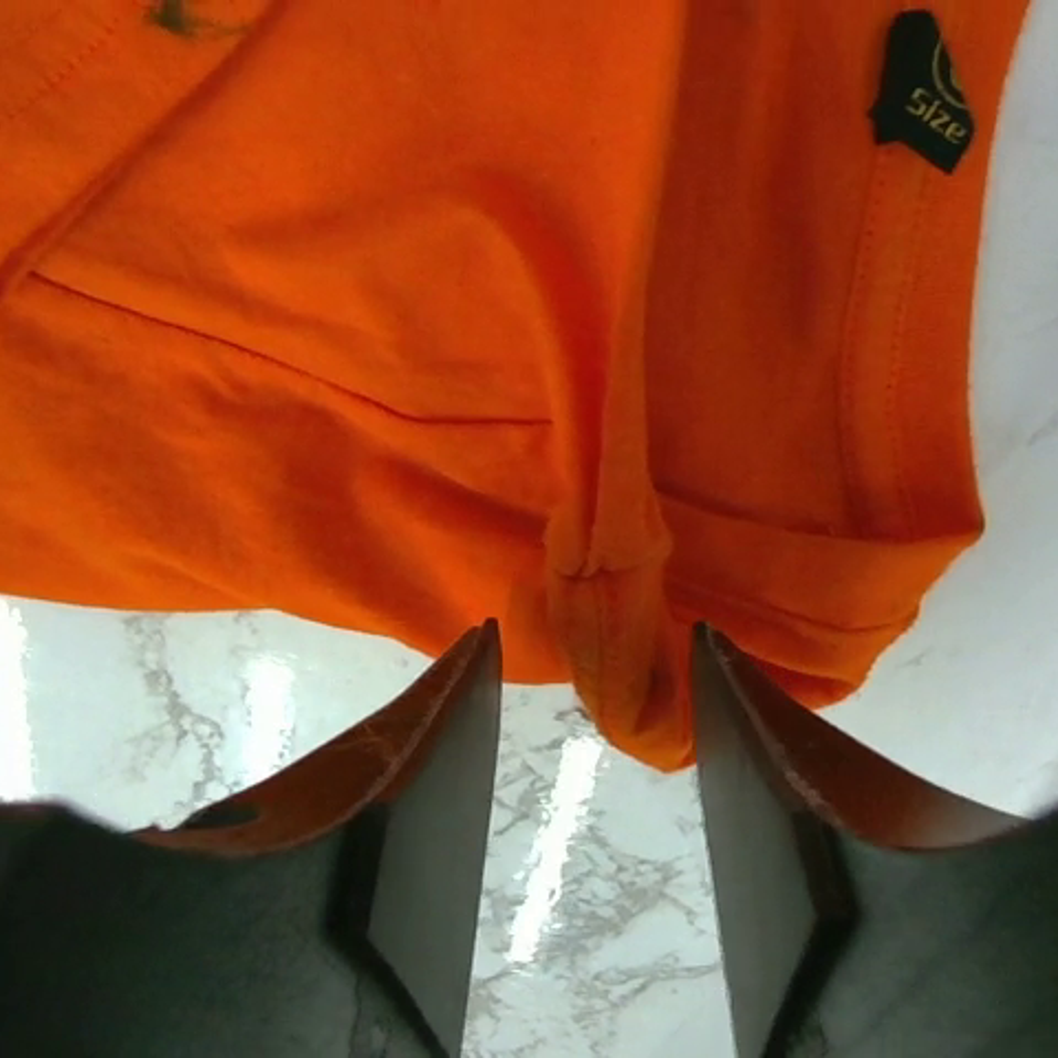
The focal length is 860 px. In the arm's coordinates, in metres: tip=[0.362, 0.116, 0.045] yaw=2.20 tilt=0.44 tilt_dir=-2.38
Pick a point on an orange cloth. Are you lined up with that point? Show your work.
Orange cloth: pixel (400, 318)
Going straight down, the gripper lands at: (595, 640)
Gap right in the picture ≈ -0.035 m
Gap up in the picture ≈ 0.053 m
Picture right, in the arm's axes = (cos(yaw), sin(yaw)) = (cos(2.20), sin(2.20)) = (-0.589, 0.808)
Picture up, in the arm's axes = (-sin(yaw), cos(yaw)) = (-0.808, -0.589)
Move = gap right × picture right + gap up × picture up = -0.035 × (-0.589, 0.808) + 0.053 × (-0.808, -0.589) = (-0.022, -0.059) m
Goal = tip + move = (0.362, 0.116) + (-0.022, -0.059) = (0.340, 0.057) m
Distance to move = √((-0.022)² + (-0.059)²) = 0.063 m
Lined up (within 0.02 m)? 0.063 ≥ 0.02, so no
